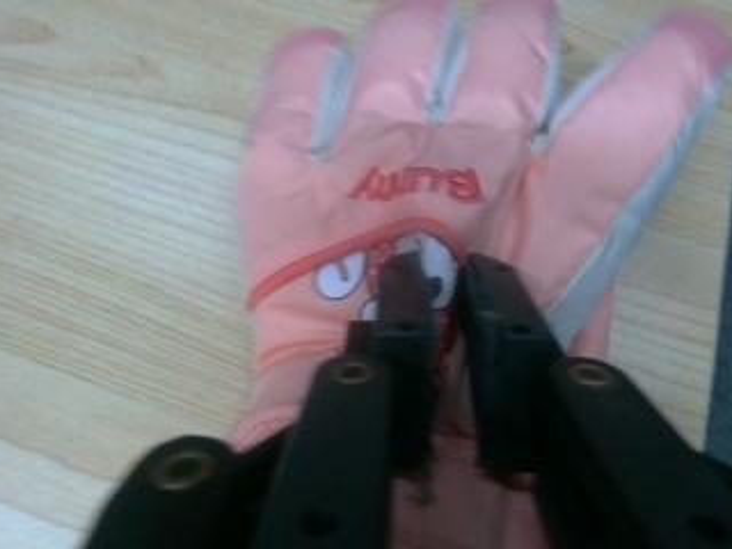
1. Given the point at (x=643, y=24) and the point at (x=353, y=218), return the one farther from the camera.
the point at (x=643, y=24)
2. What depth would a depth sensor at the camera report for the point at (x=291, y=184) in inches? No need to be exact.
5 inches
3. From the camera's point of view, which is nearer: the point at (x=508, y=355) or the point at (x=293, y=92)?
the point at (x=508, y=355)
4. If I'm looking through this camera, how far away is the point at (x=538, y=456) in inches? No need to be exact.
3 inches
5. Determine whether the point at (x=492, y=412) is positioned at a distance of less than 4 inches from the camera.
yes
